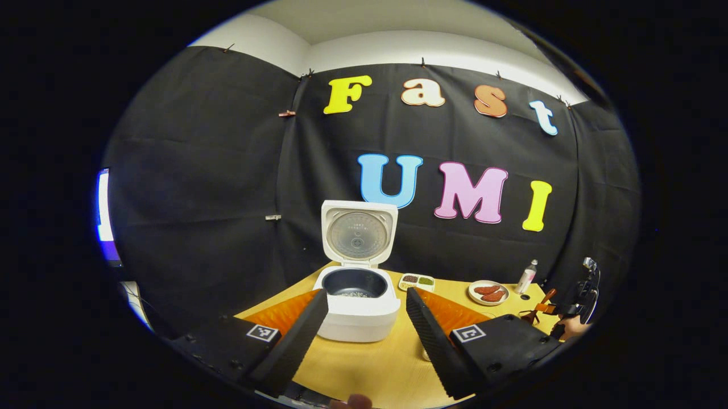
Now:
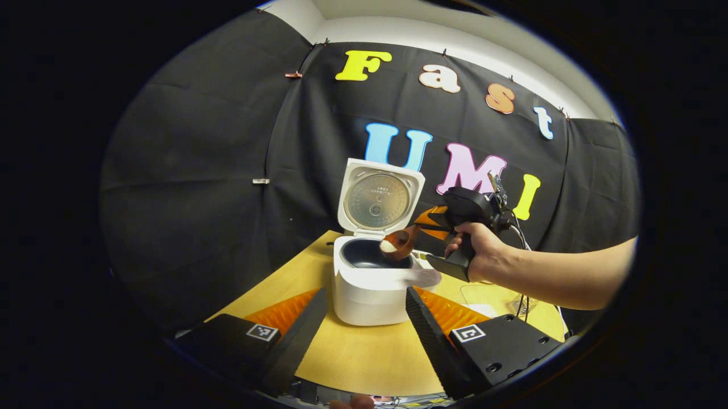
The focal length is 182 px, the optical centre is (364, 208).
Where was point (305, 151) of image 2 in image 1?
[308, 187]
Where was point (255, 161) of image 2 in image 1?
[265, 199]
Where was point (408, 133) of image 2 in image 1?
[398, 159]
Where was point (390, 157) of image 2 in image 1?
[384, 187]
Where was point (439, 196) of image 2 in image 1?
[438, 219]
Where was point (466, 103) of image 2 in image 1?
[453, 114]
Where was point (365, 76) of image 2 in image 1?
[350, 106]
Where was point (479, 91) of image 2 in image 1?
[465, 98]
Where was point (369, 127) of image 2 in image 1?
[361, 159]
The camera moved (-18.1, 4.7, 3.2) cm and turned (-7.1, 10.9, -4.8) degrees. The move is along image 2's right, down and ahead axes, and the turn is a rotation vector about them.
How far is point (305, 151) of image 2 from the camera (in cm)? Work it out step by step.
In image 1: (308, 187)
Lens distortion: too large to triangulate
Estimated depth ≈ 88.2 cm
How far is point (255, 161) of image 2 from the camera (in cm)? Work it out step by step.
In image 1: (265, 199)
Lens distortion: too large to triangulate
Estimated depth ≈ 75.7 cm
